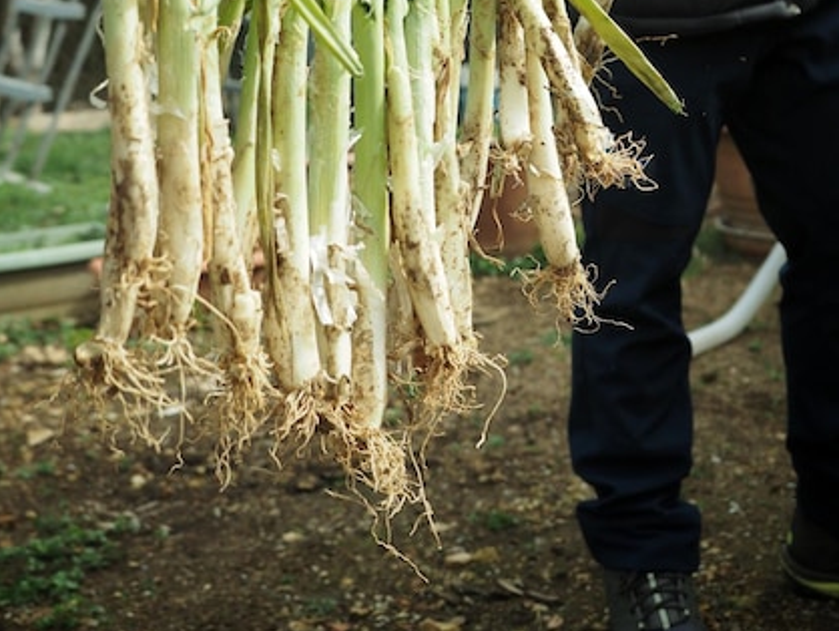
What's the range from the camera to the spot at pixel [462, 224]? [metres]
1.950 metres.
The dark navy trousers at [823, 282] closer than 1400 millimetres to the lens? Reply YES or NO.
NO.
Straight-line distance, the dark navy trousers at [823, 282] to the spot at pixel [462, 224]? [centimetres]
Estimated: 84.1 centimetres.
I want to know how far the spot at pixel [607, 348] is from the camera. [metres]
2.532 metres, roughly.
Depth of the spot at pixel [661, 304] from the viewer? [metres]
I'd estimate 2.544 metres.
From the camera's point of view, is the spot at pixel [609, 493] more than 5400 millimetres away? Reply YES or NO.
NO.
